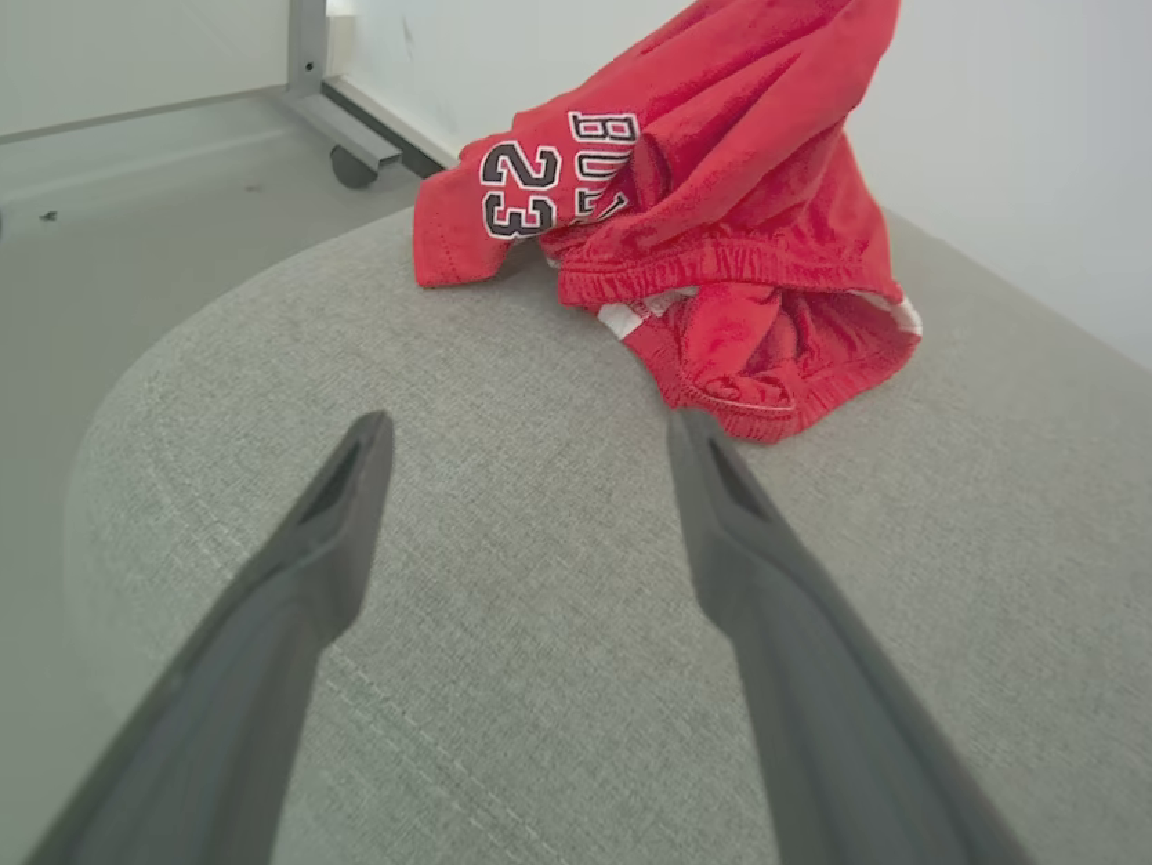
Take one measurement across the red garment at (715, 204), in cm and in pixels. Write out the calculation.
Real size ≈ 17.1 cm
Endpoints: (620, 56), (842, 403)
Size in pixels = sqrt((842 - 620)^2 + (403 - 56)^2) = 412 px
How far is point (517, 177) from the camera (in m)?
0.261
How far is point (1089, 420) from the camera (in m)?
0.335
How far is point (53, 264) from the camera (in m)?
0.782
